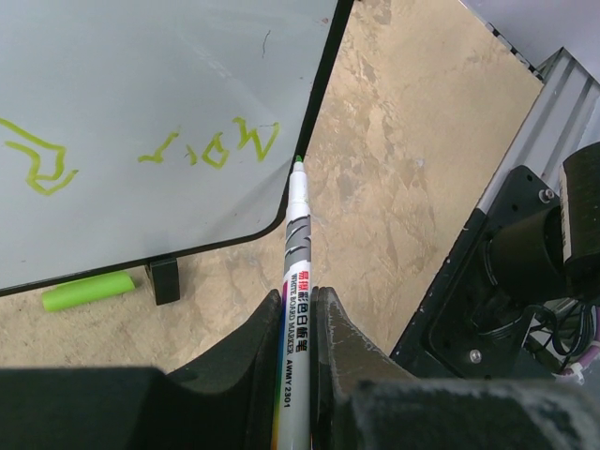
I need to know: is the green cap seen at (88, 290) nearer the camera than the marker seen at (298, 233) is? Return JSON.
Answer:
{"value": false}
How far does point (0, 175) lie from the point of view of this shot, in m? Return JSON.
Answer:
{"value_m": 0.134}
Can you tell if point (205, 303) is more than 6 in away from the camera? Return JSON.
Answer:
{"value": true}
